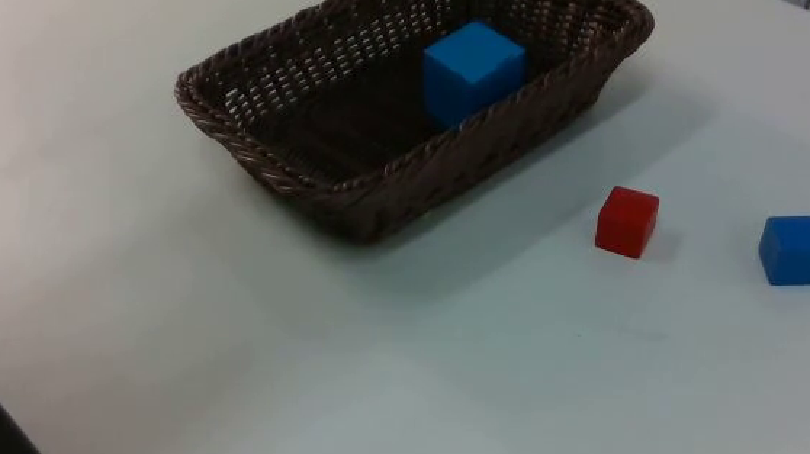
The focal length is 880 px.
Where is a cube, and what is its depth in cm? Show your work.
Location: (473, 70)
Endpoints: (424, 97), (515, 43)
Apparent size = sqrt((515 - 424)^2 + (97 - 43)^2) = 106 px
Real size: about 7.1 cm
Depth = focal length * real size / apparent size = 880 * 7.1 / 106 = 58.9 cm
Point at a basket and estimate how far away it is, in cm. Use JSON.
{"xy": [269, 164], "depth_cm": 52.1}
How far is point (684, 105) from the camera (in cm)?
65.4
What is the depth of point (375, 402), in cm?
48.6
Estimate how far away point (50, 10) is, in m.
0.80
